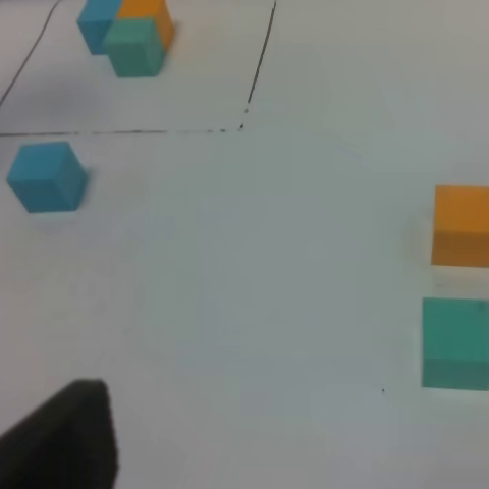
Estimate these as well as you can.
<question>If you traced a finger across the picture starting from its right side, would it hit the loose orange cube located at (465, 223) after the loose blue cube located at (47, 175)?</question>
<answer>No.</answer>
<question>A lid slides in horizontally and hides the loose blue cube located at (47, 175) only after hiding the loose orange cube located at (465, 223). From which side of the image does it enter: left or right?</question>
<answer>Right.</answer>
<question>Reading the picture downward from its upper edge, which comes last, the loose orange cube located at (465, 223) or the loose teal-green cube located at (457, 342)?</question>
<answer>The loose teal-green cube.</answer>
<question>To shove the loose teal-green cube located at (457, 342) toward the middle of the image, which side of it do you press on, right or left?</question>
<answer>Right.</answer>
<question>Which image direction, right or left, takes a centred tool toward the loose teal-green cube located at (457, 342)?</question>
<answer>Right.</answer>
